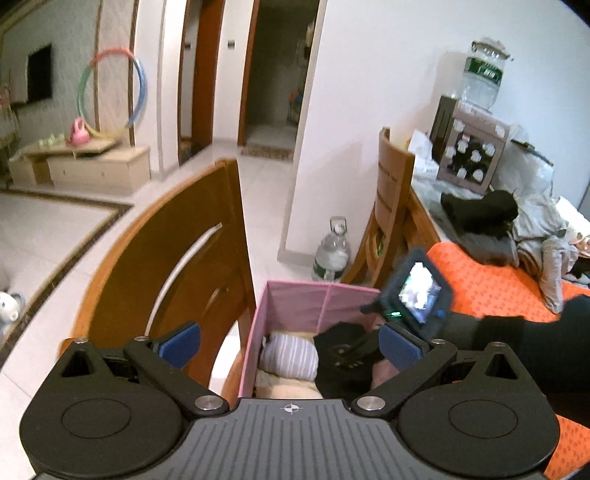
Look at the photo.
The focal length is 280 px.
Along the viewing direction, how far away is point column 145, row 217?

0.295 metres.

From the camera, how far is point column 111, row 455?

0.036 metres.

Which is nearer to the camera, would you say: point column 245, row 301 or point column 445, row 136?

Point column 245, row 301.

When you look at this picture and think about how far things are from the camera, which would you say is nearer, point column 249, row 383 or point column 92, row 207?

Point column 249, row 383.

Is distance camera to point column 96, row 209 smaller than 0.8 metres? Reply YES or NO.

NO.

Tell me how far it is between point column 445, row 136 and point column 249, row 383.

1.079 metres.

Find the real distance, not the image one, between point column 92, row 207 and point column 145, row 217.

2.176 metres.

